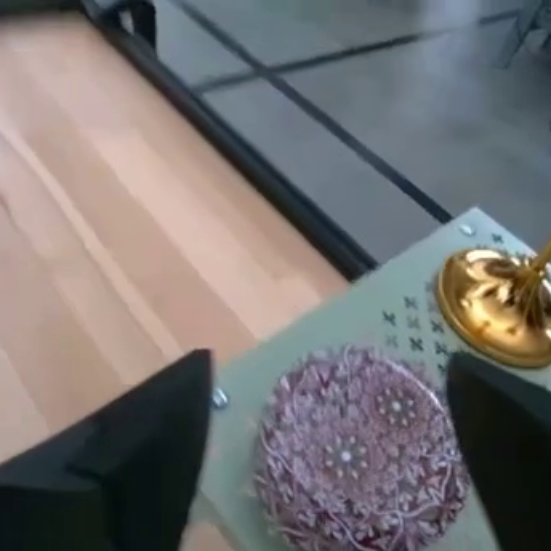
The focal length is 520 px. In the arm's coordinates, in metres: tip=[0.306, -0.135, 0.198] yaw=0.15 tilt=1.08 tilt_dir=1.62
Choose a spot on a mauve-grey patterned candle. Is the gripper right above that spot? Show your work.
Mauve-grey patterned candle: at (359, 466)
Where the gripper would land: (295, 458)
Gap right in the picture ≈ 0.018 m
Gap up in the picture ≈ -0.003 m
Picture right, in the arm's axes = (cos(yaw), sin(yaw)) = (cos(0.15), sin(0.15)) = (0.989, 0.149)
Picture up, in the arm's axes = (-sin(yaw), cos(yaw)) = (-0.149, 0.989)
Move = gap right · picture right + gap up · picture up = 0.018 · (0.989, 0.149) + (-0.003) · (-0.149, 0.989) = (0.018, 0.000) m
New position = tip + move = (0.306, -0.135) + (0.018, 0.000) = (0.324, -0.135) m
Distance to move = √(0.018² + 0.000²) = 0.018 m
Lined up (within 0.02 m)? 0.018 < 0.02, so yes
